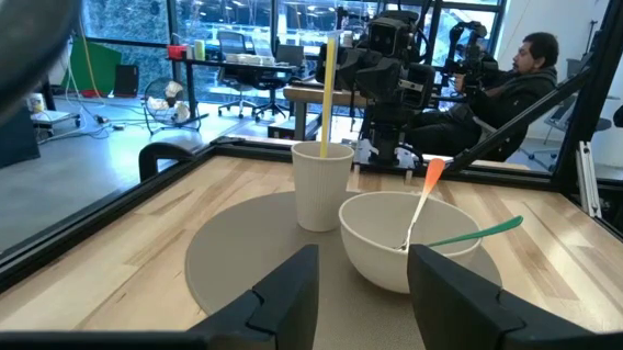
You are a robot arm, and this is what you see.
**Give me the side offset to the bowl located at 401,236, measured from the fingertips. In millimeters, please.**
74 mm right

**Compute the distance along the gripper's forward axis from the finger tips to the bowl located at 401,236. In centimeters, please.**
~30.8 cm

